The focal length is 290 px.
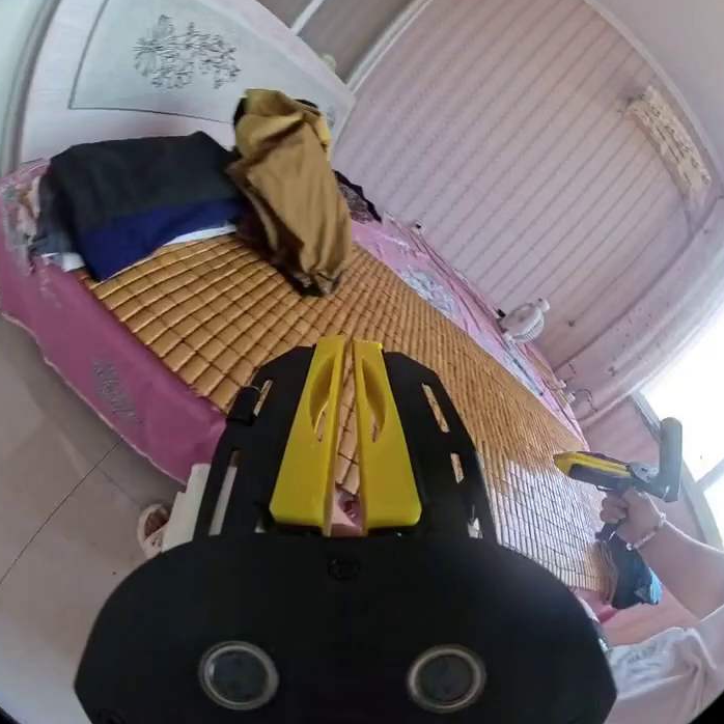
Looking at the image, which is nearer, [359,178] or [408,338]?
[408,338]

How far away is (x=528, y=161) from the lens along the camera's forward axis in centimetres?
145.9

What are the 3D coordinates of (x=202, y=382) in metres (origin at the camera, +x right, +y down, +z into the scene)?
(-0.210, 0.030, 0.354)

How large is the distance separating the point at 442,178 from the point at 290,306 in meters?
1.71

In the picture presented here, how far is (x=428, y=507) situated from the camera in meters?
0.07

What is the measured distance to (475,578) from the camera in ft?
0.15

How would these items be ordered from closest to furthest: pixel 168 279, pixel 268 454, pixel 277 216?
pixel 268 454 < pixel 168 279 < pixel 277 216

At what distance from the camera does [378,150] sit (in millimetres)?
1616

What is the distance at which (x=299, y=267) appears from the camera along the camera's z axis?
0.60m

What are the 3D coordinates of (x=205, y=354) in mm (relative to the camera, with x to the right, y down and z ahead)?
(-219, -8, 377)

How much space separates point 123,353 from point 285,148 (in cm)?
45.5

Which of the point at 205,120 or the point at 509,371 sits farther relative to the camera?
the point at 509,371

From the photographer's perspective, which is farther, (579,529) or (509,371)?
(509,371)

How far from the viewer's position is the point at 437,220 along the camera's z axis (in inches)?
73.58

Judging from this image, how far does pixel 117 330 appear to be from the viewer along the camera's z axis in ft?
1.03

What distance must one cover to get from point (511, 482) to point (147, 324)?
82.2 cm

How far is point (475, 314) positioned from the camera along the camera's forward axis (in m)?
1.56

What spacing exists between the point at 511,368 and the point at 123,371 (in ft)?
4.80

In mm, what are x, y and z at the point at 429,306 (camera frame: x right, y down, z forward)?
(274, -220, 1142)

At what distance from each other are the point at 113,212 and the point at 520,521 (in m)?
0.96

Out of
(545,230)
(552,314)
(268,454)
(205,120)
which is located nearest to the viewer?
(268,454)

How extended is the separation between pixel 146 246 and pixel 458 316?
4.073ft

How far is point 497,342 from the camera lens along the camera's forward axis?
1.47 meters
